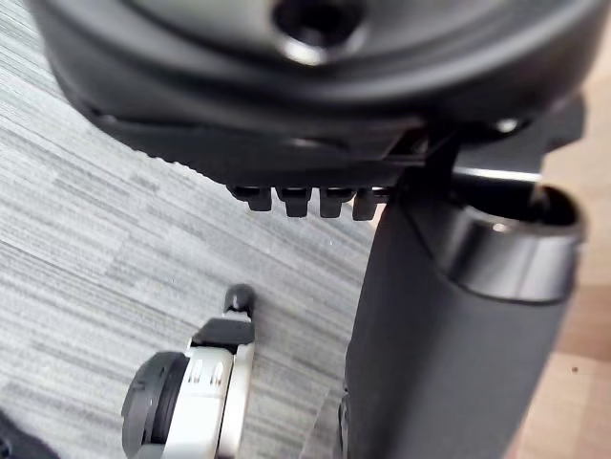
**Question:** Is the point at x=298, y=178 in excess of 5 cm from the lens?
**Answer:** yep

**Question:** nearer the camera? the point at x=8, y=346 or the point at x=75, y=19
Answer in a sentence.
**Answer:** The point at x=75, y=19 is closer.

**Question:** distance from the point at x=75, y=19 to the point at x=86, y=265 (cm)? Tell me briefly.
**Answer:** approx 60.0 cm

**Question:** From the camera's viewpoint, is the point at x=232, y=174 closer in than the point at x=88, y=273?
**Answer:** yep

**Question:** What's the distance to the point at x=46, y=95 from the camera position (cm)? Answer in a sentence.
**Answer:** The point at x=46, y=95 sits about 49.5 cm away.

